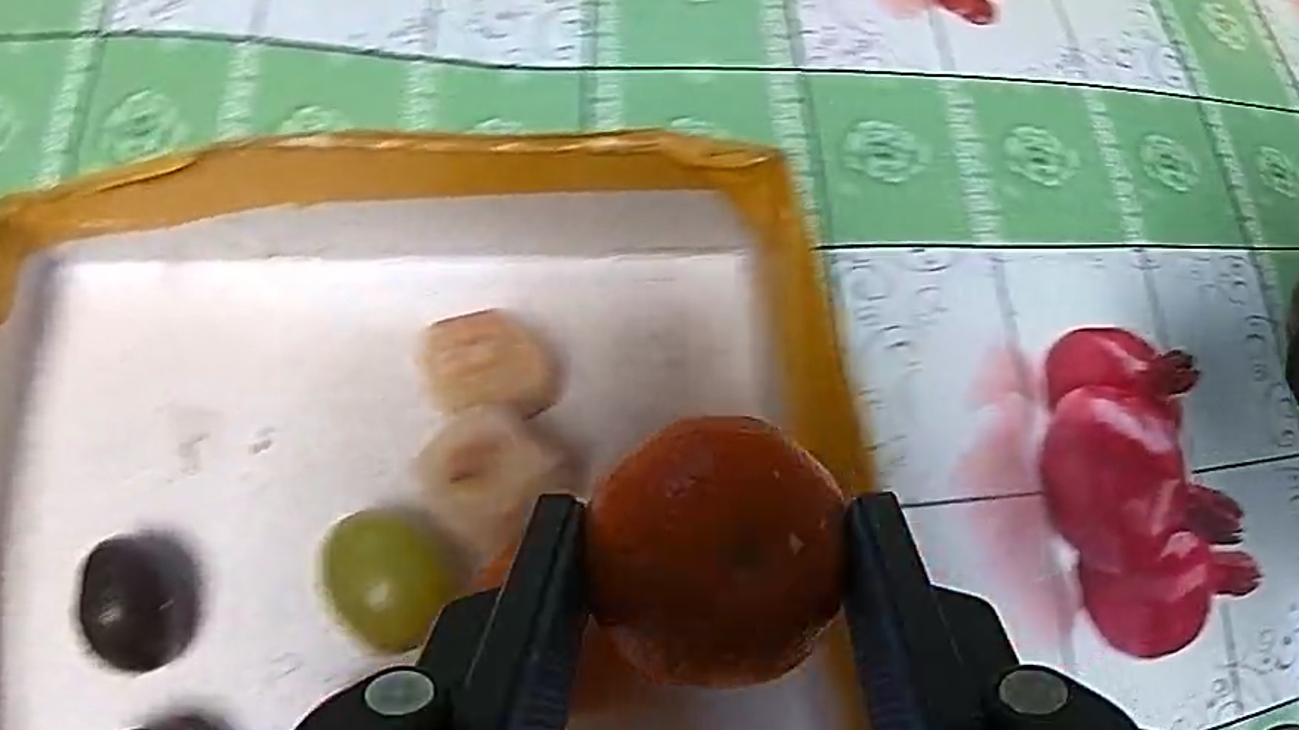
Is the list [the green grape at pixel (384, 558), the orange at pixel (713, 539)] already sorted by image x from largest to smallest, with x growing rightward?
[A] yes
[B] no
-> B
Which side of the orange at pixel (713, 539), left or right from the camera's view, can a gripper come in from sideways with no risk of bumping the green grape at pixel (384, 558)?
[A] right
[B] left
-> A
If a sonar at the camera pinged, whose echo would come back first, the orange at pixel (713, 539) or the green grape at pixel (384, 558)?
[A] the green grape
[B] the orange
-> B
